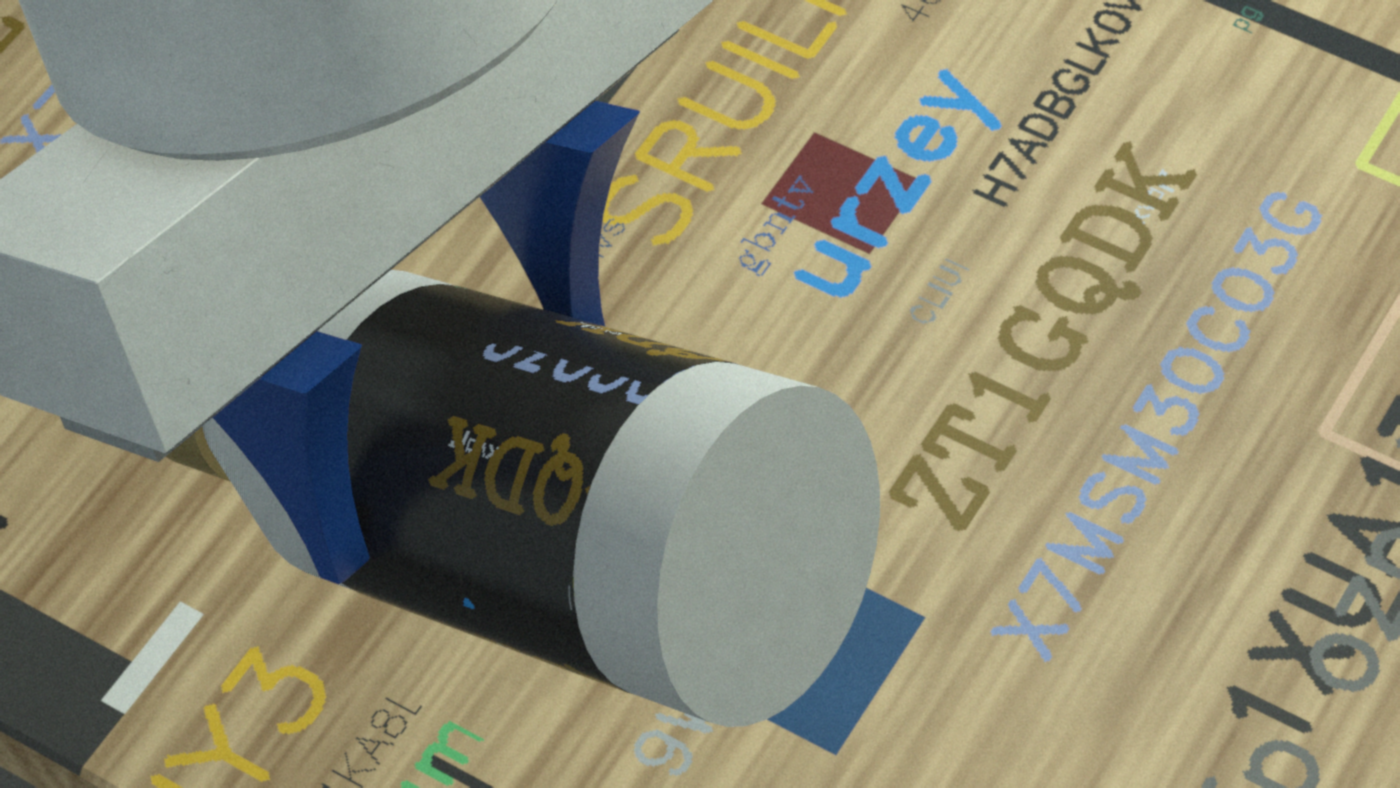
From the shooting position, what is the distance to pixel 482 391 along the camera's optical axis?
1.475 feet

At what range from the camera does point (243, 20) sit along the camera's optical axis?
0.39 m

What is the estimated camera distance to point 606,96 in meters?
0.97

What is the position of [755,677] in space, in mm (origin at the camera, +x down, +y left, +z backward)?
(39, -8, -445)

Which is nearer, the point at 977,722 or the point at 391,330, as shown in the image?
the point at 391,330

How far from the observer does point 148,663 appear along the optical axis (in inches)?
33.99

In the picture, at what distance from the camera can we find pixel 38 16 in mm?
410

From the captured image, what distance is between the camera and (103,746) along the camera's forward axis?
2.786 feet

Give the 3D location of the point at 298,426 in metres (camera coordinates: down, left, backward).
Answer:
(0.004, 0.054, -0.432)

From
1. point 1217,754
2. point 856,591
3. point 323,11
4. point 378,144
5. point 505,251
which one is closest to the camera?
point 323,11

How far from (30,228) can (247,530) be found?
1.589 ft

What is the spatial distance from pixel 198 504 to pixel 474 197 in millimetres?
467

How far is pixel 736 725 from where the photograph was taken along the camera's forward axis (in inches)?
17.50

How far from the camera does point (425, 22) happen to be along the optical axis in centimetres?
40.0

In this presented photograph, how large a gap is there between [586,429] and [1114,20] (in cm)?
57.7

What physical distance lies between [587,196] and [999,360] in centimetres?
45.7

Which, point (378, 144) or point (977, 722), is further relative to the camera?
point (977, 722)
